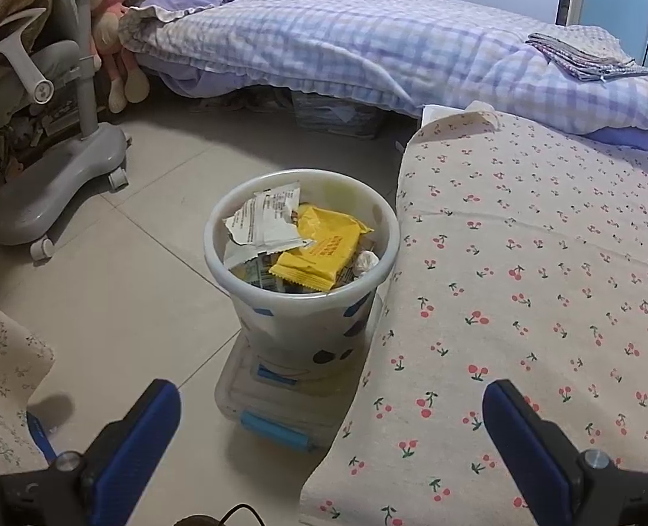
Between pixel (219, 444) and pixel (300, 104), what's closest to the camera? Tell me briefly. I'd say pixel (219, 444).
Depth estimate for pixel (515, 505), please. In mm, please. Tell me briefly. Somewhere near 152 mm.
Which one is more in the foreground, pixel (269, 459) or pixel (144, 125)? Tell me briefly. Pixel (269, 459) sits closer.
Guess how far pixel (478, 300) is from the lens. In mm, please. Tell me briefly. Pixel (478, 300) sits about 262 mm away.
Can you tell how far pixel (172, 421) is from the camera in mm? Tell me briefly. The camera is 93 mm from pixel (172, 421).
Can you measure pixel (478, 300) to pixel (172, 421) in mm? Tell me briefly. Just about 236 mm.
